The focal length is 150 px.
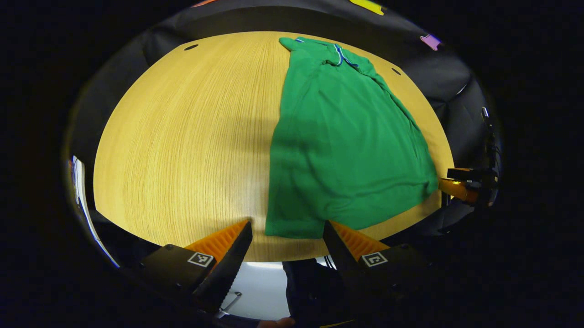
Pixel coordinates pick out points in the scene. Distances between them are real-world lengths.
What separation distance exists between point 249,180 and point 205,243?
8.5cm

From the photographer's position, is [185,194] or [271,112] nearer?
[185,194]

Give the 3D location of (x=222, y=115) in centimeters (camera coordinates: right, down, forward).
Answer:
(-8.2, -6.9, 15.3)

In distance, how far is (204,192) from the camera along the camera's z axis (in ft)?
0.430

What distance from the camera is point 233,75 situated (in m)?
0.171

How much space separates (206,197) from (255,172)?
0.061 metres

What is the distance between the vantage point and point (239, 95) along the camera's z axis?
0.165m

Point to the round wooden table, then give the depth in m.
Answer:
(183,136), 0.135 m

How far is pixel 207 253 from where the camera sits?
2.68 inches

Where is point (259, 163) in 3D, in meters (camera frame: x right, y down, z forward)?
(-0.034, -0.003, 0.153)

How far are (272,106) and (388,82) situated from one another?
41.5 centimetres

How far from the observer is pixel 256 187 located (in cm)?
14.7

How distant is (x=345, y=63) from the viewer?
25.2 cm

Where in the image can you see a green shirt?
(346,146)

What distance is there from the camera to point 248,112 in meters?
0.163

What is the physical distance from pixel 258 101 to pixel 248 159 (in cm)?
9.0

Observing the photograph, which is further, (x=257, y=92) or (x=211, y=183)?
(x=257, y=92)

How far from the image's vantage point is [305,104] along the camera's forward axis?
184mm
